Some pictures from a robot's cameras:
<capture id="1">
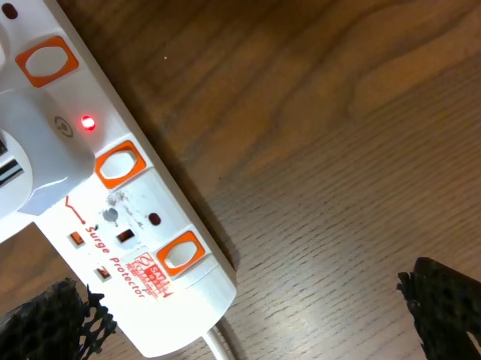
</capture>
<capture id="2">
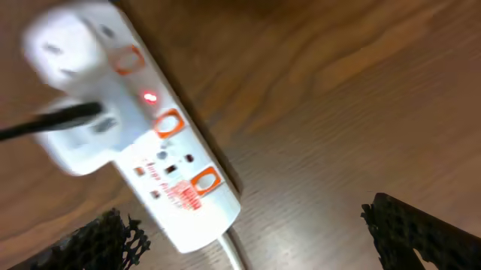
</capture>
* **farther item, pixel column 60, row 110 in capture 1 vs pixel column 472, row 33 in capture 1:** Pixel column 472, row 33 in capture 1
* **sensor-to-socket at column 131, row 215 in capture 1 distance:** 154 mm
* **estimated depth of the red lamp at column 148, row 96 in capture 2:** 177 mm
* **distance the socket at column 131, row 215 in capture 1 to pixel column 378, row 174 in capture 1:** 131 mm
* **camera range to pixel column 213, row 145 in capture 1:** 171 mm
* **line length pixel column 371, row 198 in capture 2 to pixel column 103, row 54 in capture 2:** 247 mm
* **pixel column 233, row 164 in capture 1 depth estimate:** 174 mm
